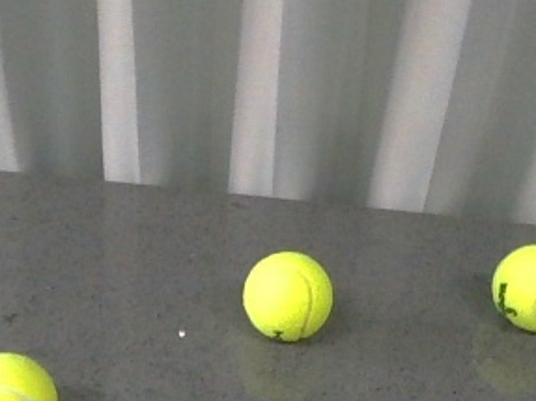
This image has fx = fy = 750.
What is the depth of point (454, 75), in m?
0.678
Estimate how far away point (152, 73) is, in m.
0.720
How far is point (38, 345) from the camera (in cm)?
54.7
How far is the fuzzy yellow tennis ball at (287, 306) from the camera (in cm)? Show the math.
Actual size ≈ 6.4 cm
Edges: (287, 252), (287, 340)
Size in the image = 340 - 252 = 88 px
Distance from the camera = focal length × actual size / size in the image = 750 × 6.4 / 88 = 54.5 cm
